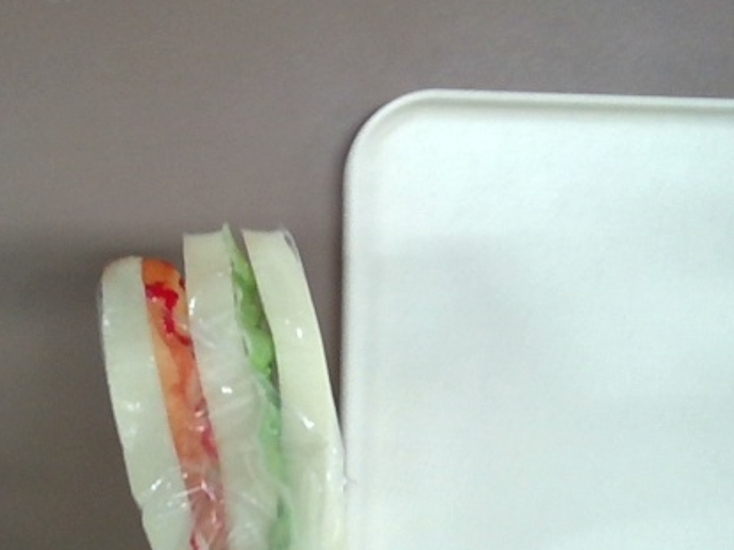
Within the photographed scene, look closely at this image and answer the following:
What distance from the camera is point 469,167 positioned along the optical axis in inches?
11.66

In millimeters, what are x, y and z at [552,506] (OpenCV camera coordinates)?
(87, 109, 315)

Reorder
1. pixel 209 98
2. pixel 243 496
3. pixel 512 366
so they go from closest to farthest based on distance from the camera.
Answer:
pixel 243 496 → pixel 209 98 → pixel 512 366

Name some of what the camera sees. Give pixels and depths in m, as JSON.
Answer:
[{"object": "tray", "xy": [626, 375], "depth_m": 0.312}, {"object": "brown table", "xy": [45, 108], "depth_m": 0.278}, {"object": "wrapped sandwich", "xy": [223, 446], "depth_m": 0.129}]

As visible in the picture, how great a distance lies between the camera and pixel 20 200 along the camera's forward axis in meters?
0.28

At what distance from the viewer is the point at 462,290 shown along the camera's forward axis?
11.84 inches

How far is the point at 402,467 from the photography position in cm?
30.6

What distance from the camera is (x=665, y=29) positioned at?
0.30 meters

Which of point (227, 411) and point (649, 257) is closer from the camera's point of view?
point (227, 411)

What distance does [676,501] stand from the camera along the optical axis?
321 millimetres

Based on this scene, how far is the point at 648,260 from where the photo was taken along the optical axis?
1.010 feet

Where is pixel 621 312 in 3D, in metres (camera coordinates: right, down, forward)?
(0.114, 0.017, 0.309)

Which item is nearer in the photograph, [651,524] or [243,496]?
[243,496]

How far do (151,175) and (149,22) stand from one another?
0.06m

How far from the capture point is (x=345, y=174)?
0.29 meters

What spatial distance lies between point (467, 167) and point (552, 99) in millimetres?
44

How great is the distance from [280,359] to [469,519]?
8.22 inches

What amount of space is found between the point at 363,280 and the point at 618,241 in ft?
0.37
